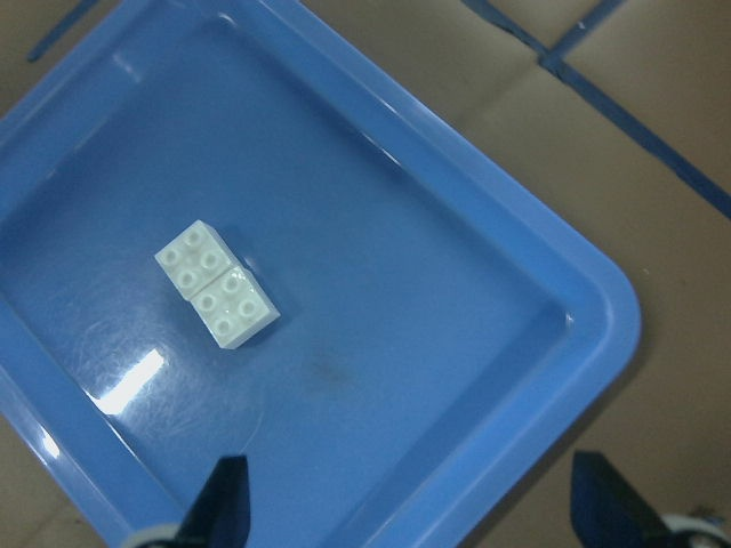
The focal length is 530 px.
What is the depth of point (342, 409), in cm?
28.0
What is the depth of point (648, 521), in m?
0.11
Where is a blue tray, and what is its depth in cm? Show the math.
Location: (452, 325)
Edge pixels: (30, 94), (481, 515)
Apparent size = √((481 − 30)² + (515 − 94)²) = 617 px
True size ≈ 32.8 cm
Distance from the camera = focal length × true size / apparent size = 530 × 32.8 / 617 = 28.2 cm
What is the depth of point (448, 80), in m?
0.30
